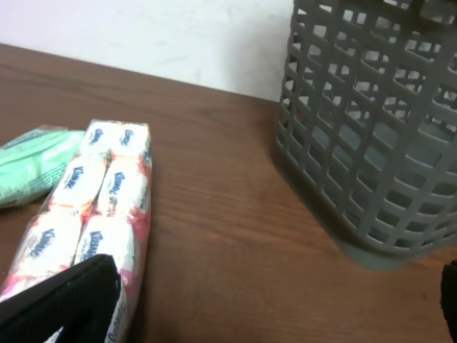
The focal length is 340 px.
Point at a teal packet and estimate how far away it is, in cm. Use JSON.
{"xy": [15, 174], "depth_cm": 27.0}
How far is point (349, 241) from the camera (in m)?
0.35
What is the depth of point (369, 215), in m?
0.29
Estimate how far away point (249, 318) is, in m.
0.26
